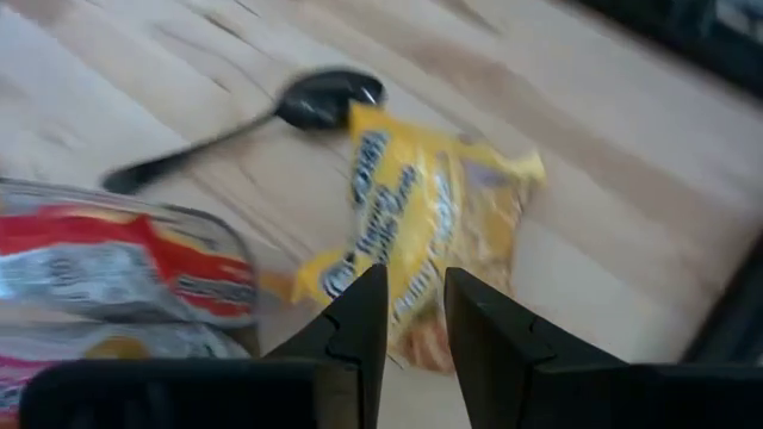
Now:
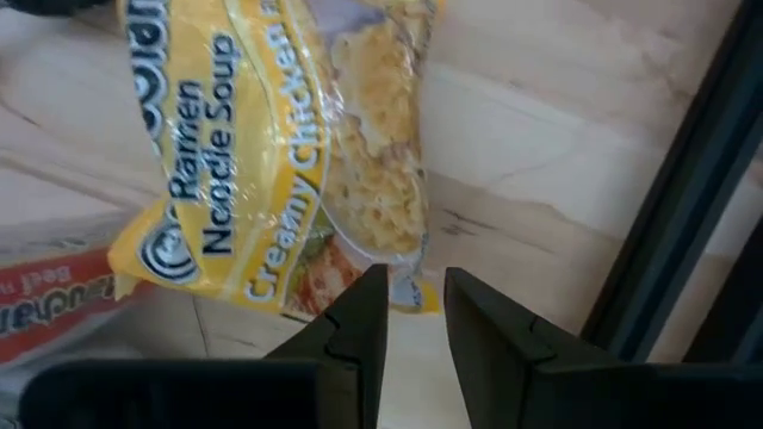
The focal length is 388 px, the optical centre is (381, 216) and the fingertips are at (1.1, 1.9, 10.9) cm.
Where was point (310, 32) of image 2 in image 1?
[460, 178]
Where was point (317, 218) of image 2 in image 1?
[432, 293]
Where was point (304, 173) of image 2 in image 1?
[433, 260]
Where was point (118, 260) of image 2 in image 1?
[306, 277]
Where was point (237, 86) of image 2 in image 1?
[409, 197]
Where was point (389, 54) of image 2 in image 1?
[504, 204]
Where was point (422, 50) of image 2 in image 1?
[525, 207]
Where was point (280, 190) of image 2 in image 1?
[416, 266]
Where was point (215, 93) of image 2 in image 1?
[396, 197]
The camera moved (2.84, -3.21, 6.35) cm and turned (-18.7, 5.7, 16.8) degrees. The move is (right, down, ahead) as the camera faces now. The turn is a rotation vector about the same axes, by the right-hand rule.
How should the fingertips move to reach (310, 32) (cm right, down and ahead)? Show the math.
Match in image 1: (460, 178)
Lens distortion: small
With the camera's turn undone = (460, 178) rotated by (18.7, -5.7, -16.8) degrees = (391, 26)
Shift in x = 391 - 310 = 81 px
Pixels from centre = 391 - 381 = 10 px
Depth = (focal length * move right - pixels from centre * move ahead) / shift = (388 * 2.84 - 10 * 6.35) / 81 = (1101.92 - 63.5) / 81 = 1038.42 / 81 = 12.8 cm
Right of the camera = (x - centre x) * depth / focal length = (310 - 381) * 12.8 / 388 = -2.3 cm
Down from the camera = (y - centre y) * depth / focal length = (32 - 216) * 12.8 / 388 = -6.1 cm
Offset = (right, down, depth) - fingertips = (-2.3, -6.1, 12.8) - (1.1, 1.9, 10.9) = (-3.4, -8.0, 1.9) cm
Between the fingers? no
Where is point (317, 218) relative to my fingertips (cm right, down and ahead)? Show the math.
Match in image 1: (432, 293)
Lens distortion: small
With the camera's turn undone = (432, 293) rotated by (18.7, -5.7, -16.8) degrees = (394, 155)
Shift in x = 394 - 317 = 77 px
Pixels from centre = 394 - 381 = 13 px
Depth = (focal length * move right - pixels from centre * move ahead) / shift = (388 * 2.84 - 13 * 6.35) / 77 = (1101.92 - 82.55) / 77 = 1019.37 / 77 = 13.2 cm
Right of the camera = (x - centre x) * depth / focal length = (317 - 381) * 13.2 / 388 = -2.2 cm
Down from the camera = (y - centre y) * depth / focal length = (218 - 216) * 13.2 / 388 = 0.1 cm
Offset = (right, down, depth) - fingertips = (-2.2, 0.1, 13.2) - (1.1, 1.9, 10.9) = (-3.3, -1.8, 2.3) cm
Between the fingers? no
